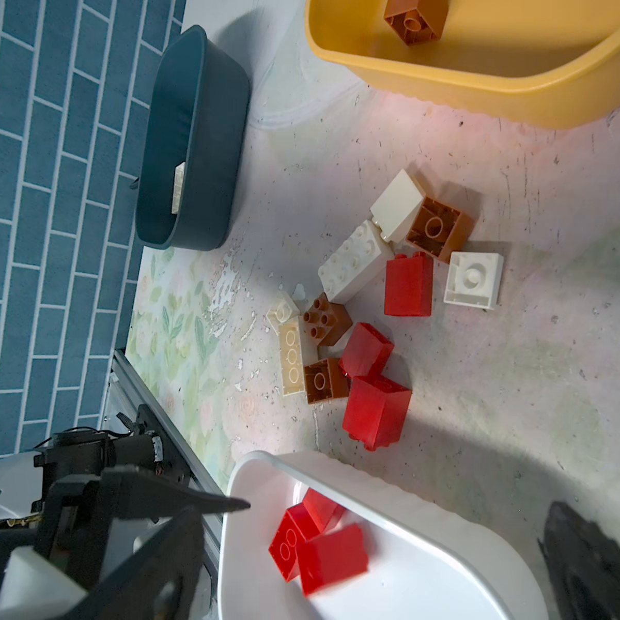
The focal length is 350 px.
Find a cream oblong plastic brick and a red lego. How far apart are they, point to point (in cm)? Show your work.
Cream oblong plastic brick: pixel (360, 257), depth ≈ 28.1 cm
Red lego: pixel (377, 397), depth ≈ 24.1 cm
Offset in the image plane ≈ 9.7 cm
Depth offset = 28.1 − 24.1 = 4.0 cm
Distance = √(offset in the image plane² + depth offset²) = √(9.7² + 4.0²) = 10.5 cm
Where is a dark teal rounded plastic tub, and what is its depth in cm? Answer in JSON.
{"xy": [199, 108], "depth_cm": 38.6}
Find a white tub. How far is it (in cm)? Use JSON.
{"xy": [453, 556], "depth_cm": 16.4}
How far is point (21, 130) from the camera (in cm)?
54.2
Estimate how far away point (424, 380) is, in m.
0.25
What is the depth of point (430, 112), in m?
0.27
